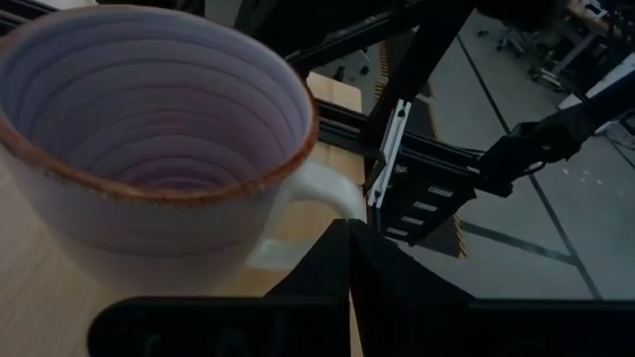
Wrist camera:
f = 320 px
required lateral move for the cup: left
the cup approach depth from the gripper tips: 1.4 inches
